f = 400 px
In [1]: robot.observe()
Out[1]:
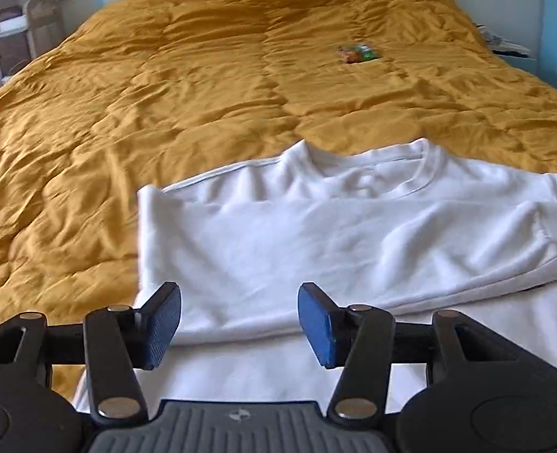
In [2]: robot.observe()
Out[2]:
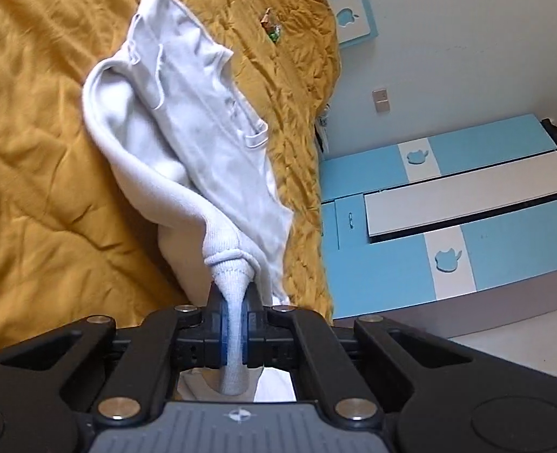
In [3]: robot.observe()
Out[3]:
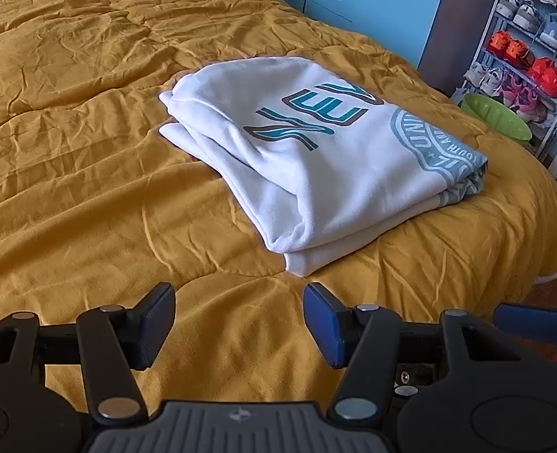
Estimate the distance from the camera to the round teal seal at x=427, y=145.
That's 14.9in.
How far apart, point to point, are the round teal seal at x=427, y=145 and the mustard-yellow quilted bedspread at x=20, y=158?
15.9in or so.
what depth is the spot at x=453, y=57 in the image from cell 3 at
I'd estimate 64.9in.
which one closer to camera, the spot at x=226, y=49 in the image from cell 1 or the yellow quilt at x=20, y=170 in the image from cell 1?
The yellow quilt at x=20, y=170 in the image from cell 1 sits closer.
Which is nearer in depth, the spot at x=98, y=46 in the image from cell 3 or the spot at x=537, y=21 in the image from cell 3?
Looks like the spot at x=98, y=46 in the image from cell 3.
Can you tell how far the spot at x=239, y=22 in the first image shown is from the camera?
About 51.2in from the camera.
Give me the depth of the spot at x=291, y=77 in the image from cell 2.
It's about 53.5in away.
